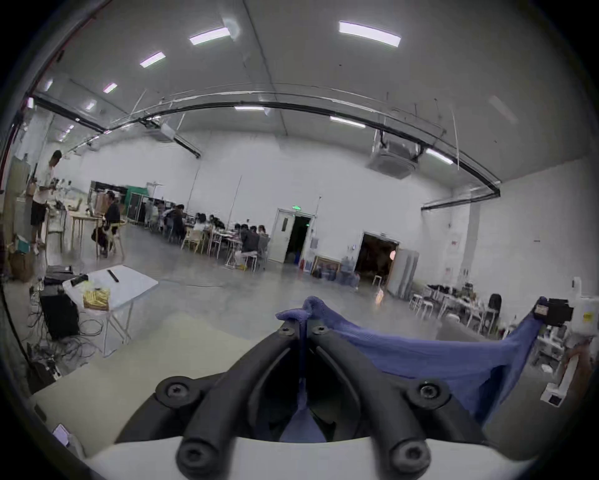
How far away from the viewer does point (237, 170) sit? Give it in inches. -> Looks like 279.6 inches.
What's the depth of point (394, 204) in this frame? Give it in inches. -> It's about 260.9 inches away.
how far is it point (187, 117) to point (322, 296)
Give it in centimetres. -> Close to 935.2 centimetres.
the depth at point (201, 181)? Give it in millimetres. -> 7236 millimetres or so.
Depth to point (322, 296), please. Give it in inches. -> Somewhere near 171.3 inches.
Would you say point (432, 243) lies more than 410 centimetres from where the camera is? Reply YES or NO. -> YES
